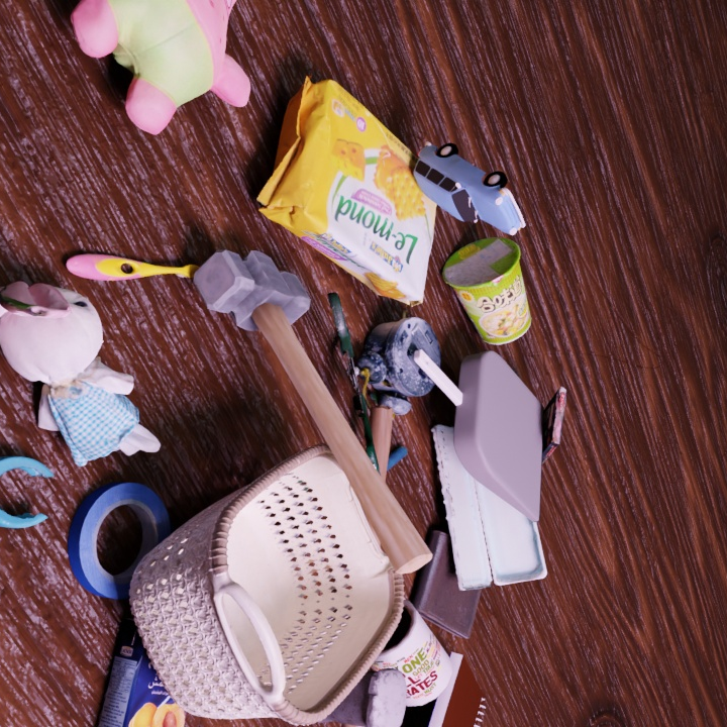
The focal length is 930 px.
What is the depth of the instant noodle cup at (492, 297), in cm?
115.9
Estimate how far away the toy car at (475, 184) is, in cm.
96.6
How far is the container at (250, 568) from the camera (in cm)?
77.5
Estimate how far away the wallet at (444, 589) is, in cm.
110.8
